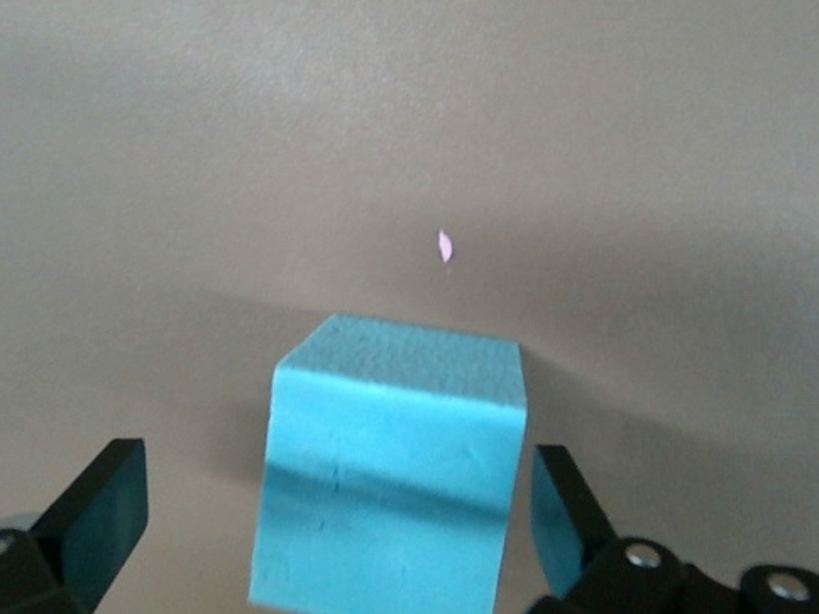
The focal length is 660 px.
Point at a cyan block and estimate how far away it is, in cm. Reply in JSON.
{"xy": [396, 416], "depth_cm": 15.0}
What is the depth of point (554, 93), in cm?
19.3
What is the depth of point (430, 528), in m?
0.151
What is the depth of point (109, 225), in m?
0.220
